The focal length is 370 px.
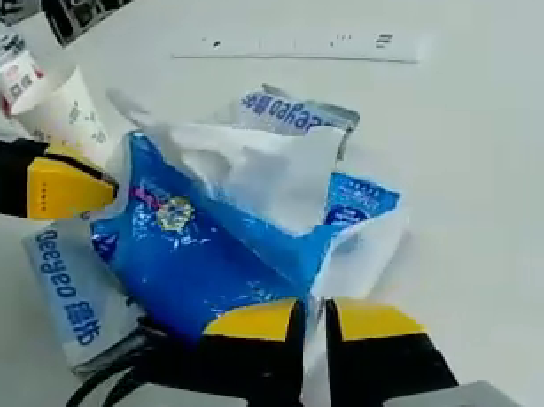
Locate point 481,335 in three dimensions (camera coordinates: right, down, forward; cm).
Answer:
(8.8, 6.2, 13.9)

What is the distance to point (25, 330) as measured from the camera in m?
0.211

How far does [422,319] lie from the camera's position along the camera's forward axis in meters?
0.154

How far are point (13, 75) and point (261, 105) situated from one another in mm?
241

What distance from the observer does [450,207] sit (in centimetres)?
18.6

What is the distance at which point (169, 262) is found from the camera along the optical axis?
0.509 feet

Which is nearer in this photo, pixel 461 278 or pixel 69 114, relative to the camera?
pixel 461 278

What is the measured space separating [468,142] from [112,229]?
0.210 metres

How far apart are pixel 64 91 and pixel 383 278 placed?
10.28 inches

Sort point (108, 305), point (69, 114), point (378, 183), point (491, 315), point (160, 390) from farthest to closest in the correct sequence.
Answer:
point (69, 114), point (378, 183), point (108, 305), point (491, 315), point (160, 390)

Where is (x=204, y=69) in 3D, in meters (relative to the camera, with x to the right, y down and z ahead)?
(-0.075, -0.142, 0.382)

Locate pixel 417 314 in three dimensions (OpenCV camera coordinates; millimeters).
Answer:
(64, 52, 157)

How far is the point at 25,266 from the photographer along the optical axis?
252mm

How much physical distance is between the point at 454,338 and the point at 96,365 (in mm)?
174

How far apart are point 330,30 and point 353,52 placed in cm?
6.3

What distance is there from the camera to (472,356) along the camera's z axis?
0.441ft

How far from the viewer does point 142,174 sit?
17.9 centimetres

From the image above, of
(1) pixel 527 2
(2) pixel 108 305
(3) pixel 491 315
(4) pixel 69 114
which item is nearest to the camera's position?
(3) pixel 491 315

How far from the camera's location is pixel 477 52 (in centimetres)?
26.7

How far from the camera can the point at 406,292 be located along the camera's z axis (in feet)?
0.541

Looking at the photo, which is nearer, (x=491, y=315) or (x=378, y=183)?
(x=491, y=315)

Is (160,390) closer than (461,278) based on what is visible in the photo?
Yes

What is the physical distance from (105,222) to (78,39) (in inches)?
28.73
